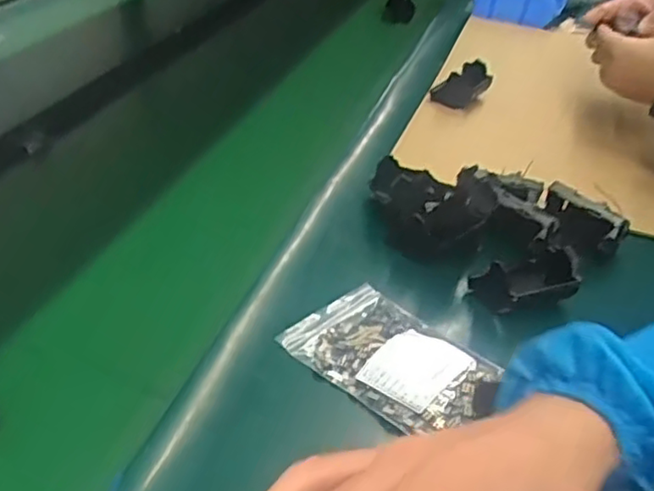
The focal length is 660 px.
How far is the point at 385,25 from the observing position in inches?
41.04

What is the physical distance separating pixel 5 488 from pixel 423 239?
1.184ft

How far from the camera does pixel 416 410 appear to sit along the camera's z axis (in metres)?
0.396

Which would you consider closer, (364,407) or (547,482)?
(547,482)

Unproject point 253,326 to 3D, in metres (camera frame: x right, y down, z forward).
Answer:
(-0.051, 0.057, 0.452)

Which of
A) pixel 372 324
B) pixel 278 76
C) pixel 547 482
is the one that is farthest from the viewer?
pixel 278 76

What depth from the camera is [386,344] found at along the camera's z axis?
1.441 ft

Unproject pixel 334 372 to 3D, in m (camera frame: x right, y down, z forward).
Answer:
(0.004, 0.084, 0.425)

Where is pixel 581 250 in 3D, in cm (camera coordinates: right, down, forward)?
(22.4, 0.6, 59.8)

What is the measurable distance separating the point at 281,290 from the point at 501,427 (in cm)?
25.4

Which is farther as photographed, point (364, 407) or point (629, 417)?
point (364, 407)

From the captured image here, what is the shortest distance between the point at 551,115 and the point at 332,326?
0.610 metres

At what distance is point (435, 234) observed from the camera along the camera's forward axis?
0.549 m

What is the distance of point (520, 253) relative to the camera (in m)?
0.550

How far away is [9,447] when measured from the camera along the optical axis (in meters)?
0.378

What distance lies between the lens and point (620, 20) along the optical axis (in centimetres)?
83.5

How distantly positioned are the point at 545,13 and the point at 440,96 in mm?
353

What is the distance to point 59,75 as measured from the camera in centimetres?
90.1

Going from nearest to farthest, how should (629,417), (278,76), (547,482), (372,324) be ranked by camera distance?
(547,482) < (629,417) < (372,324) < (278,76)

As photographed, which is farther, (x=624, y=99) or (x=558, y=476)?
(x=624, y=99)

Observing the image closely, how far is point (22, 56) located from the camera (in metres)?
0.851

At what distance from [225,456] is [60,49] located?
0.712 m
